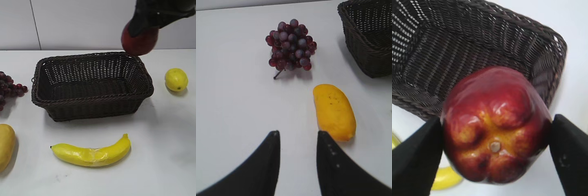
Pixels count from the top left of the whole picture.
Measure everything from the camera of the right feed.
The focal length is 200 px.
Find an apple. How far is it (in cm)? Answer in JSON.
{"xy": [496, 127], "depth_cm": 9.5}
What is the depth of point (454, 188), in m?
0.34
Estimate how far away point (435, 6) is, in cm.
34.4
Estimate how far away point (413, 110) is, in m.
0.29
